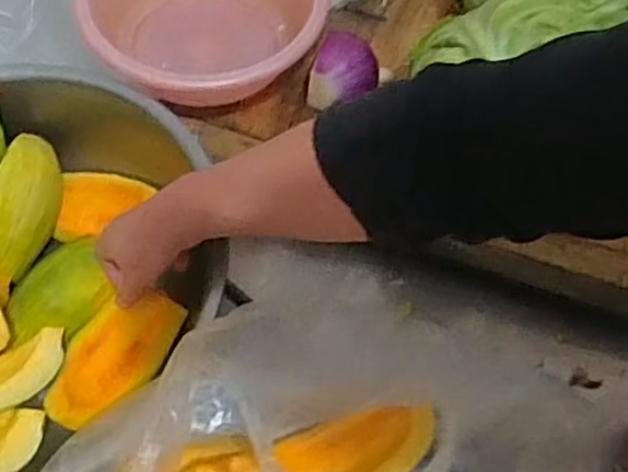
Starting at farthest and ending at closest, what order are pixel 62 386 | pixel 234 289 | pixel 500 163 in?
pixel 234 289 → pixel 62 386 → pixel 500 163

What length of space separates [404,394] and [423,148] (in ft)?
0.52

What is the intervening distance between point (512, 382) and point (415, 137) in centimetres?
15.3

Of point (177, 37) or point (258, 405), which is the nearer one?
point (258, 405)

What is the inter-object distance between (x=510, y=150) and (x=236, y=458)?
305 mm

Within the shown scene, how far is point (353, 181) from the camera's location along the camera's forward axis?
43.7 cm

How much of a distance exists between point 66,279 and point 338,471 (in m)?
0.29

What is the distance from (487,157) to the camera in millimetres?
419

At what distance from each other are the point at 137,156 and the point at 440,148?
351mm

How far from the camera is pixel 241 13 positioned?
29.78 inches

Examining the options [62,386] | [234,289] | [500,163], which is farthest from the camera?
[234,289]

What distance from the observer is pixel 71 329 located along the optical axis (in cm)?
62.3

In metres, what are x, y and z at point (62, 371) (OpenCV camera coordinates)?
(-0.216, 0.117, 0.592)

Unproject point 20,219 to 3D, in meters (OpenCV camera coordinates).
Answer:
(-0.267, -0.014, 0.613)

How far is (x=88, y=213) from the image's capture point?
670mm

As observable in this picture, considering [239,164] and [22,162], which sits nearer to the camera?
[239,164]

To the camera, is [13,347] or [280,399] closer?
[280,399]

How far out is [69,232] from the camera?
26.37 inches

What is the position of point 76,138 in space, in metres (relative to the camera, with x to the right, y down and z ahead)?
(-0.235, -0.096, 0.667)

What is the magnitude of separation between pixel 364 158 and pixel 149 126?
0.29m

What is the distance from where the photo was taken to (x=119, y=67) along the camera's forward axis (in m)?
0.60

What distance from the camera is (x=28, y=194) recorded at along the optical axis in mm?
616

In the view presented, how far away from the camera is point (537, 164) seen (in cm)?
41.4
